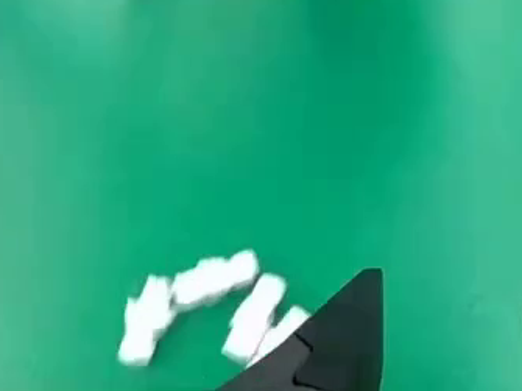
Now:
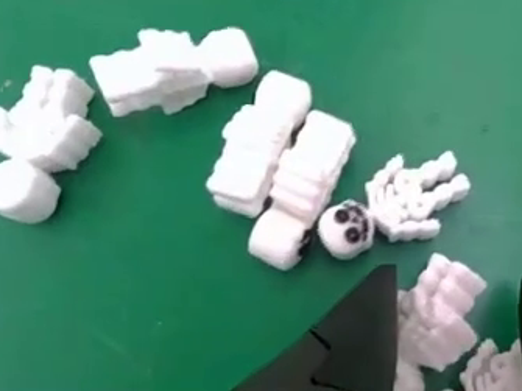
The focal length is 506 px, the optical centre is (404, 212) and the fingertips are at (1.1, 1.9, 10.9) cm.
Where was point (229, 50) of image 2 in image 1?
[244, 266]
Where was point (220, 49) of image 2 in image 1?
[239, 265]
